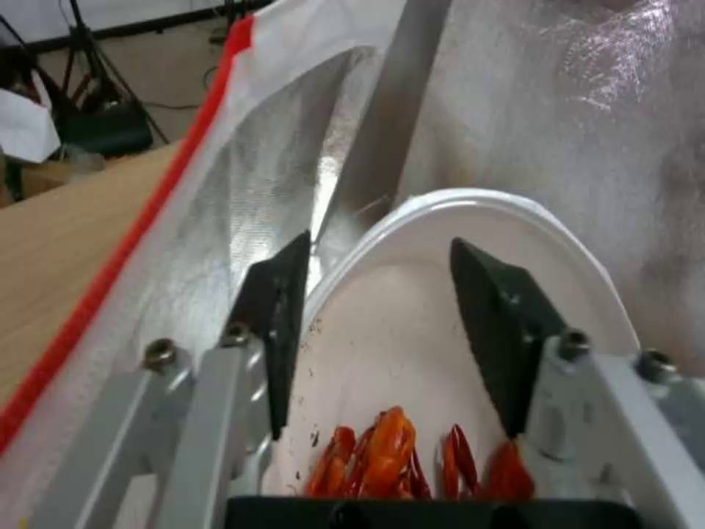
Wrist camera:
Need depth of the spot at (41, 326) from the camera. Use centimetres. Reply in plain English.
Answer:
The spot at (41, 326) lies at roughly 35.0 cm from the camera.
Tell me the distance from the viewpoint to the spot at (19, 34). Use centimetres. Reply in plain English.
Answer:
The z-distance from the camera to the spot at (19, 34) is 196.6 cm.
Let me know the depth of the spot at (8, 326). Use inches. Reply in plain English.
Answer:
The spot at (8, 326) has a depth from the camera of 13.6 in.
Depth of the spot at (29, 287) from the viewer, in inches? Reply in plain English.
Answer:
From the lens, the spot at (29, 287) is about 14.6 in away.
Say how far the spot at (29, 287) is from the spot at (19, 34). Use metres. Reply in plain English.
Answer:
The spot at (29, 287) and the spot at (19, 34) are 2.409 m apart.
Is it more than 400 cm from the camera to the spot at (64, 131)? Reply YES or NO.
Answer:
NO
